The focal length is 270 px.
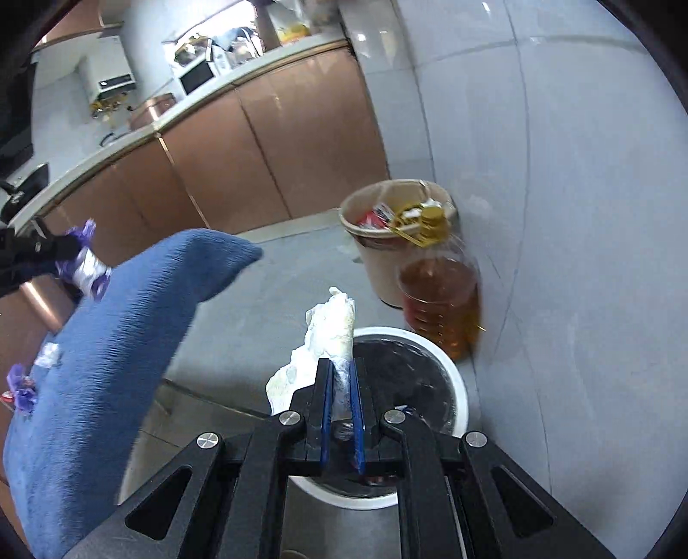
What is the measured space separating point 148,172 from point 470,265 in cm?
119.1

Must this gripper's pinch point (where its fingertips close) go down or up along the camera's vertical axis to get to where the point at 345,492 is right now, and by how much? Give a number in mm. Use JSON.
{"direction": "down", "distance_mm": 180}

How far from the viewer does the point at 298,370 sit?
128 mm

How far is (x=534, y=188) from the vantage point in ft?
0.567

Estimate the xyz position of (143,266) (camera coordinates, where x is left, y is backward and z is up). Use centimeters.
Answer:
(29.2, -31.4, 4.9)

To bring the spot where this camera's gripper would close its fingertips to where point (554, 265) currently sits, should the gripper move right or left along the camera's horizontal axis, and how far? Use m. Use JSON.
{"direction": "right", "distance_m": 0.181}

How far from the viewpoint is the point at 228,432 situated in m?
0.579

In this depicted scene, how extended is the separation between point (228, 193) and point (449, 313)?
1029 mm

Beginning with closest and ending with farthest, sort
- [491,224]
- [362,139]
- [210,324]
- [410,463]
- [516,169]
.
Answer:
[410,463], [516,169], [491,224], [362,139], [210,324]

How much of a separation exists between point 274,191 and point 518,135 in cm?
100.3

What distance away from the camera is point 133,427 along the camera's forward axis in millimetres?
178

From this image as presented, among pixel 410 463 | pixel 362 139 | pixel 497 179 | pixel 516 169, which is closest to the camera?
pixel 410 463

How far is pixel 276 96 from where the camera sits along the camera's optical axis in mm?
716

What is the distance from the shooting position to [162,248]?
32.9 centimetres

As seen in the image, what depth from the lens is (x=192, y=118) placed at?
76.4 centimetres

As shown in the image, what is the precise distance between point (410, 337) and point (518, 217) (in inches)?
8.24

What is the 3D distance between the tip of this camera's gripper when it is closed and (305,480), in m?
0.208

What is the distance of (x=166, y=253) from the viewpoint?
0.305 metres

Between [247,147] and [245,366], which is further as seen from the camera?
[247,147]

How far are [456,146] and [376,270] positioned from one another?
0.349 metres

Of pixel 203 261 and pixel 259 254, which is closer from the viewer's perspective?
pixel 203 261

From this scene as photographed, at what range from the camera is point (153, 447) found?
0.569 meters

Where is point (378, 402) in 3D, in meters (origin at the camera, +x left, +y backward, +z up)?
(-0.013, -0.084, -0.035)

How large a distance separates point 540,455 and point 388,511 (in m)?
0.343

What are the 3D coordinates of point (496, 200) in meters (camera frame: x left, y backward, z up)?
(-0.203, -0.282, 0.128)

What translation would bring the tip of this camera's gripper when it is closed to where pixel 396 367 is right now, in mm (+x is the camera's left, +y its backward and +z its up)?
(-88, -268, -69)
